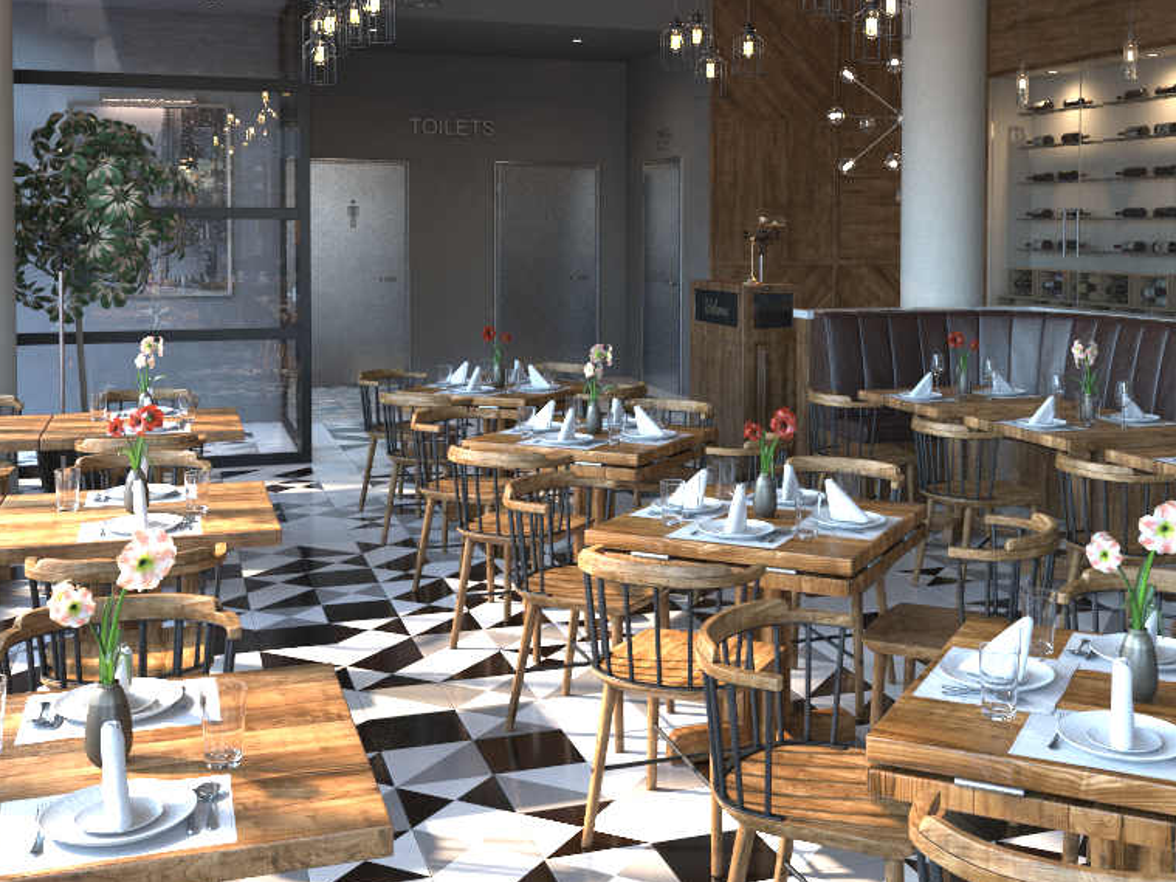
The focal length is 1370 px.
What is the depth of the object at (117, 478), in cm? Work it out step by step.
Opposite edges: (82, 489), (183, 483)
Actual size ≈ 34.5 cm
Apparent size = √((183 - 82)² + (489 - 483)²) = 101 px
Distance = focal length × actual size / apparent size = 1370 × 34.5 / 101 = 468.0 cm
